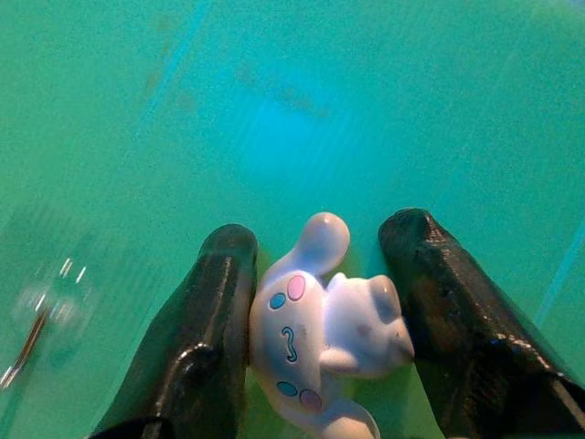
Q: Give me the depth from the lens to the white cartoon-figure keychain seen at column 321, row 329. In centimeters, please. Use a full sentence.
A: The camera sees the white cartoon-figure keychain seen at column 321, row 329 at a depth of 8.0 cm.
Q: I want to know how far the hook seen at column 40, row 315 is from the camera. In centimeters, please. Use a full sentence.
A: From the lens, the hook seen at column 40, row 315 is about 11.2 cm away.
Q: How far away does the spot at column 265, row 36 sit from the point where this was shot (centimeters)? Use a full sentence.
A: From the viewpoint of this photo, the spot at column 265, row 36 is 11.7 cm away.
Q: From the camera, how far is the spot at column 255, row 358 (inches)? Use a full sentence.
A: The range from the camera to the spot at column 255, row 358 is 3.2 in.
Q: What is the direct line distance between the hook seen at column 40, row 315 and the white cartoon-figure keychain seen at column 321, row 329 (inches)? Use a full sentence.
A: Measured in 3D, the distance from the hook seen at column 40, row 315 to the white cartoon-figure keychain seen at column 321, row 329 is 3.5 in.
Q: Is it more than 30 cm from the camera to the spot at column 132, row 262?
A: no
